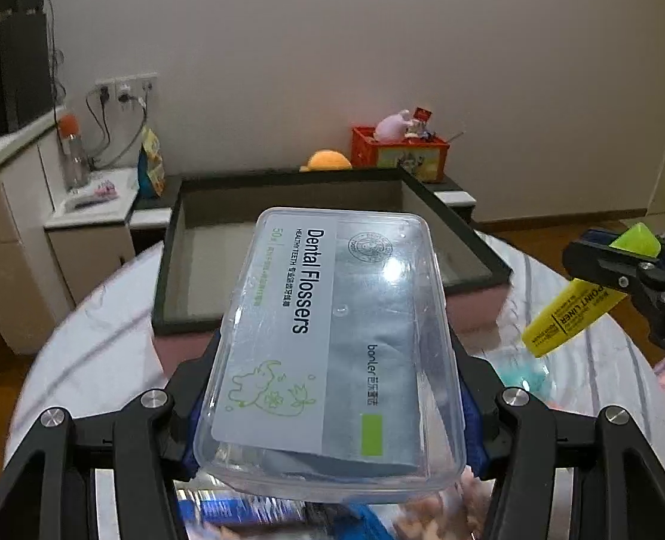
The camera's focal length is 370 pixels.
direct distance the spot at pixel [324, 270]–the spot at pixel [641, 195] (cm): 329.3
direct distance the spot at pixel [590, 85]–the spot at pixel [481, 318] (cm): 203.1
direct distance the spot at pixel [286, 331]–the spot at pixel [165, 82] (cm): 129.5
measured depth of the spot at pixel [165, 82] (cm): 105.5
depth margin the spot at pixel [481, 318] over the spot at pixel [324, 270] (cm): 19.4
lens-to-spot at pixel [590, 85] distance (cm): 146.9
